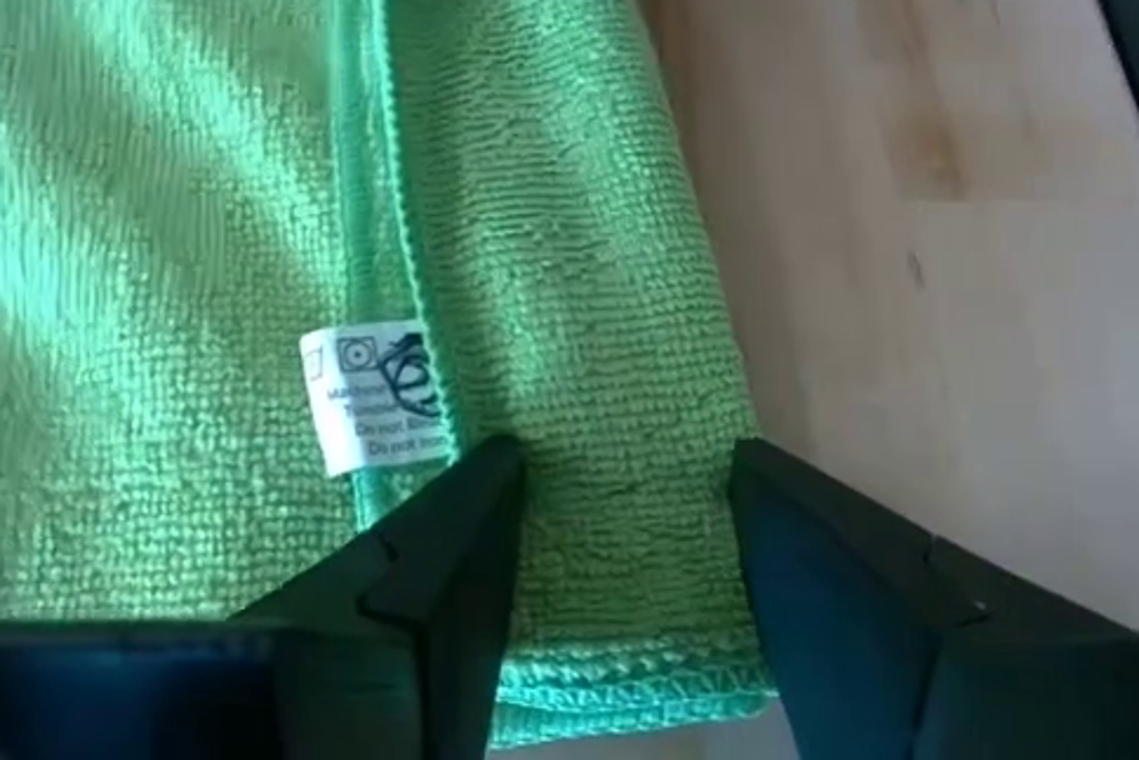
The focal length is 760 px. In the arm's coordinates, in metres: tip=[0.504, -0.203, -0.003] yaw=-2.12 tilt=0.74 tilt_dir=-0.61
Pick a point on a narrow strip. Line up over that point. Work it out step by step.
Narrow strip: at (554, 288)
Spot straight below the gripper: (641, 476)
Offset right in the image ≈ -0.013 m
Offset up in the image ≈ 0.026 m
Image right, in the arm's axes = (cos(yaw), sin(yaw)) = (cos(-2.12), sin(-2.12)) = (-0.522, -0.853)
Image up, in the arm's axes = (-sin(yaw), cos(yaw)) = (0.853, -0.522)
Move = offset right × image right + offset up × image up = -0.013 × (-0.522, -0.853) + 0.026 × (0.853, -0.522) = (0.029, -0.002) m
Goal = tip + move = (0.504, -0.203) + (0.029, -0.002) = (0.533, -0.205) m
Length of the move = √(0.029² + (-0.002)²) = 0.029 m
Lined up before the move (within 0.02 m)? 0.029 ≥ 0.02, so no
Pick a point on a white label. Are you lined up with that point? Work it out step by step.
White label: at (377, 398)
Spot straight below the gripper: (641, 476)
Offset right in the image ≈ -0.038 m
Offset up in the image ≈ 0.010 m
Image right, in the arm's axes = (cos(yaw), sin(yaw)) = (cos(-2.12), sin(-2.12)) = (-0.522, -0.853)
Image up, in the arm's axes = (-sin(yaw), cos(yaw)) = (0.853, -0.522)
Move = offset right × image right + offset up × image up = -0.038 × (-0.522, -0.853) + 0.010 × (0.853, -0.522) = (0.028, 0.027) m
Goal = tip + move = (0.504, -0.203) + (0.028, 0.027) = (0.532, -0.176) m
Length of the move = √(0.028² + 0.027²) = 0.039 m
Lined up (within 0.02 m)? 0.039 ≥ 0.02, so no
